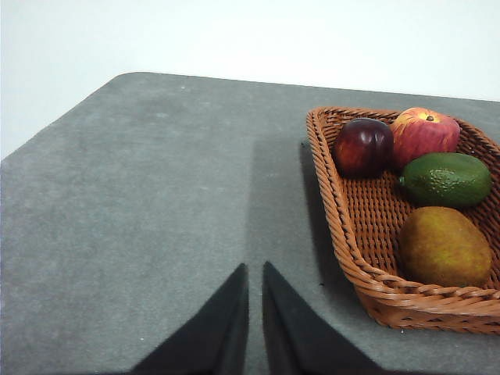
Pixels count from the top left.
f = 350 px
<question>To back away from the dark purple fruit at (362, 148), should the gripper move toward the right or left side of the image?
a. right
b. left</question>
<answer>b.</answer>
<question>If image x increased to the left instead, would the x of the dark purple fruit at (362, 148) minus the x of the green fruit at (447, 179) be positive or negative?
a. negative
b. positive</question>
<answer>b.</answer>
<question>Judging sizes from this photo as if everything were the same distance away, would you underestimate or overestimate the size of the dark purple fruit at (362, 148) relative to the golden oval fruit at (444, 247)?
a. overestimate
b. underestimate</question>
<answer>b.</answer>
